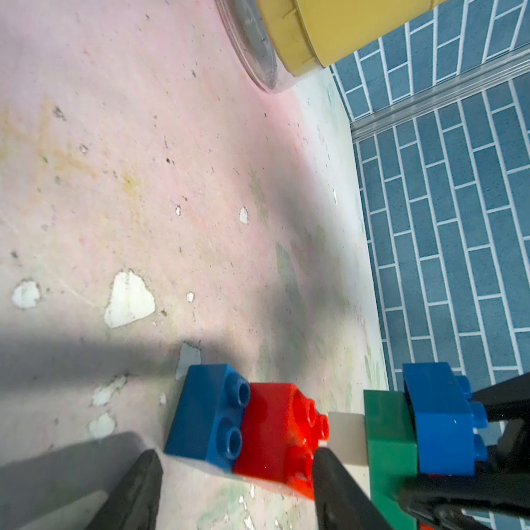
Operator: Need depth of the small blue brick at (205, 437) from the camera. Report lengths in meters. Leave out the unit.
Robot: 0.094
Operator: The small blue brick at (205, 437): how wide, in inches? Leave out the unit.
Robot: 0.9
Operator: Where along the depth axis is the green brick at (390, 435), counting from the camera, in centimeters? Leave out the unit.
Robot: 12.9
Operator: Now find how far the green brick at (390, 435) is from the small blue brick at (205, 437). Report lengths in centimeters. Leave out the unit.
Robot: 8.6
